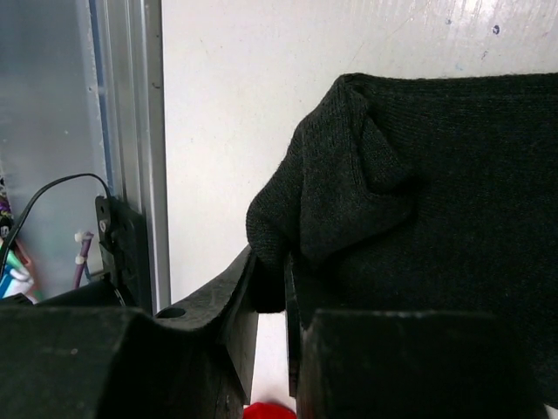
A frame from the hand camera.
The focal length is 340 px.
Input: which way to nudge the arm for the soft black fabric sock, left or right
Output: right
Input: Estimate depth: the soft black fabric sock.
Output: about 10.7 centimeters
